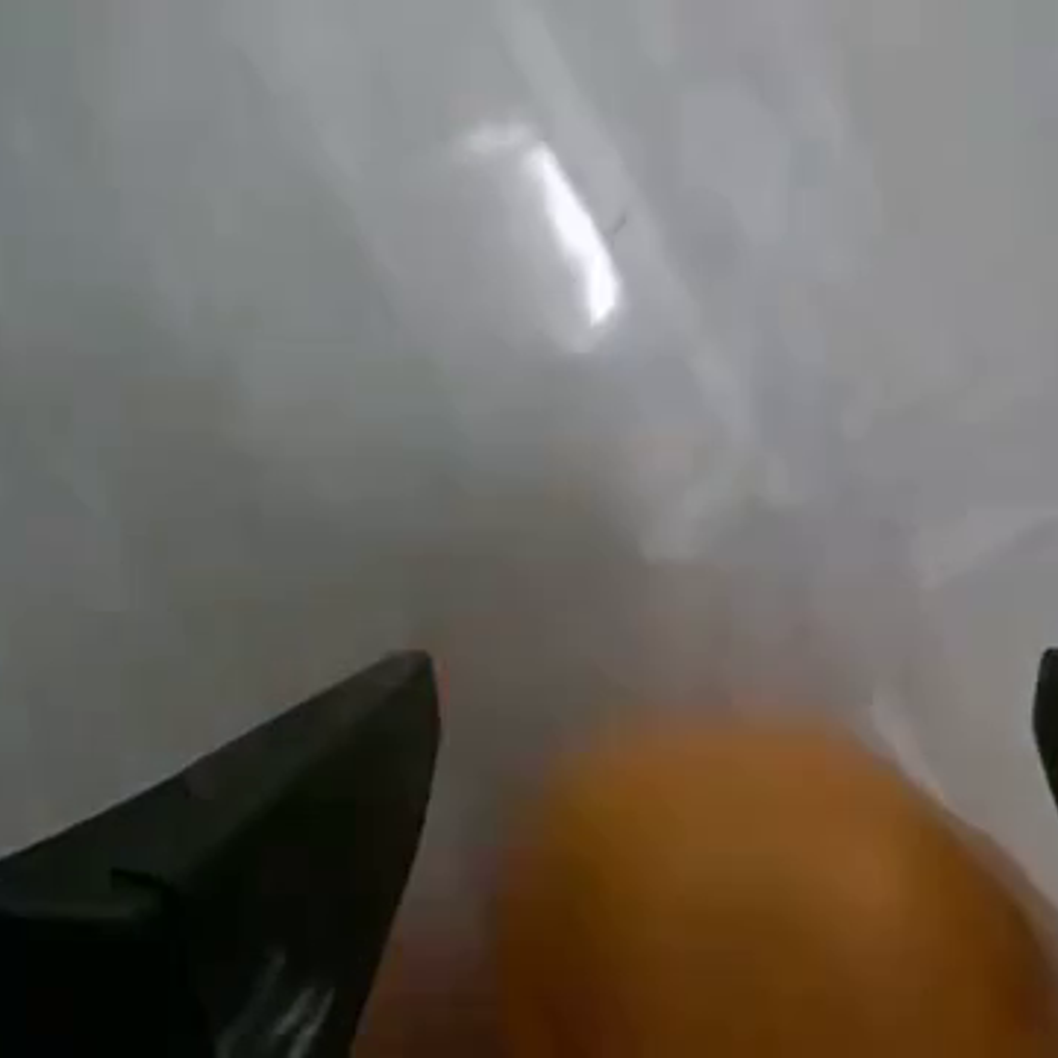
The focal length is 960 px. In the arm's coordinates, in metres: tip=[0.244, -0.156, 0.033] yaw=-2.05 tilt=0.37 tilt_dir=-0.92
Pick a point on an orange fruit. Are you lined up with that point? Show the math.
Orange fruit: at (771, 880)
Going straight down, the gripper lands at: (666, 644)
Gap right in the picture ~ 0.014 m
Gap up in the picture ~ -0.036 m
Picture right, in the arm's axes = (cos(yaw), sin(yaw)) = (cos(-2.05), sin(-2.05)) = (-0.461, -0.887)
Picture up, in the arm's axes = (-sin(yaw), cos(yaw)) = (0.887, -0.461)
Move = gap right * picture right + gap up * picture up = 0.014 * (-0.461, -0.887) + (-0.036) * (0.887, -0.461) = (-0.038, 0.004) m
Target = tip + move = (0.244, -0.156) + (-0.038, 0.004) = (0.206, -0.152) m
Length of the move = sqrt((-0.038)**2 + 0.004**2) = 0.038 m
Lined up (within 0.02 m)? 0.038 >= 0.02, so no
